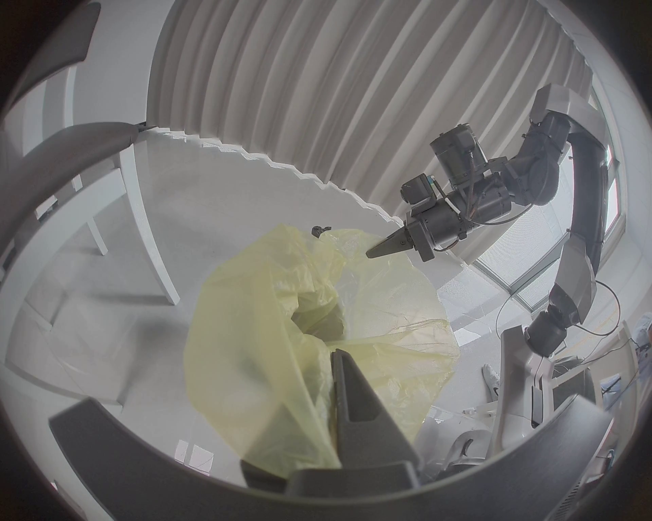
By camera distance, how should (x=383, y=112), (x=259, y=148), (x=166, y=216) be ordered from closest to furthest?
(x=166, y=216) < (x=383, y=112) < (x=259, y=148)

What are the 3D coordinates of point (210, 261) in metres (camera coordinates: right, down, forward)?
(-0.393, 0.000, 0.536)

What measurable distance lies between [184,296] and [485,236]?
206.3 cm

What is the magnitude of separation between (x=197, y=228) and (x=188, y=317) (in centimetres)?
36.7

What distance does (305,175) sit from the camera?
124.7 centimetres

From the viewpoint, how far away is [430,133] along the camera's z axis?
917 millimetres

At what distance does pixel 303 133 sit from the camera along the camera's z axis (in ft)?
3.524

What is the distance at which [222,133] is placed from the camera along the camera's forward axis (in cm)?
105.0

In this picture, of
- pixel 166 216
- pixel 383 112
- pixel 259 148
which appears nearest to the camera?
pixel 166 216

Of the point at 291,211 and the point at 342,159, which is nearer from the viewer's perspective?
the point at 291,211

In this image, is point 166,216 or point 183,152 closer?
point 166,216

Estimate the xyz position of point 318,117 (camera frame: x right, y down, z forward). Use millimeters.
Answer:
(-51, -954, 959)

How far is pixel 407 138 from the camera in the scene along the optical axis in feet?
3.144

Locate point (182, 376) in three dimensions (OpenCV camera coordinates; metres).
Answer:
(-0.355, 0.285, 0.310)

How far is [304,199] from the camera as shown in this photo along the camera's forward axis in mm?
1024

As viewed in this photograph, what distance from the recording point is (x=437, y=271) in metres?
1.165

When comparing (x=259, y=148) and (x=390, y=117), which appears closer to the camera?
(x=390, y=117)

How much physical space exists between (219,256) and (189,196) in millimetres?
420

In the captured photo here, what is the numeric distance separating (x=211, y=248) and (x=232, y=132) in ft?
3.648

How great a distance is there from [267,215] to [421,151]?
1.119 meters

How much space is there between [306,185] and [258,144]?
0.510m

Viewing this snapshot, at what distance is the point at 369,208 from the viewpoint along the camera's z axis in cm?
133.9

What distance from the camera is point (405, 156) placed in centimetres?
106.7
